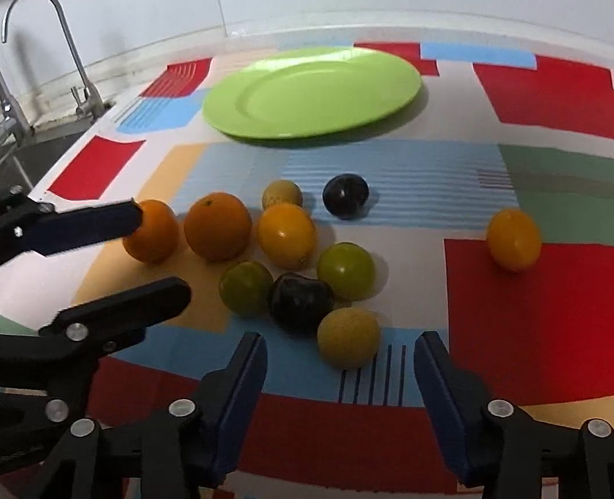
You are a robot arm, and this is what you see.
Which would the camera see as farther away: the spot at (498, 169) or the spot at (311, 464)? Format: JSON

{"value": "spot at (498, 169)"}

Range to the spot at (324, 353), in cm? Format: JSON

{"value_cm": 14.8}

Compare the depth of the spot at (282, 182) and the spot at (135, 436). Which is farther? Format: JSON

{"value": "spot at (282, 182)"}

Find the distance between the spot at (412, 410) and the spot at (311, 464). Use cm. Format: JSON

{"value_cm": 4.9}

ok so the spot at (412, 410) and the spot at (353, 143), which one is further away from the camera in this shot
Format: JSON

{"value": "spot at (353, 143)"}

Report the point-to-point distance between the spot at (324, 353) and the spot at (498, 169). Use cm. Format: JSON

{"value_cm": 18.7}

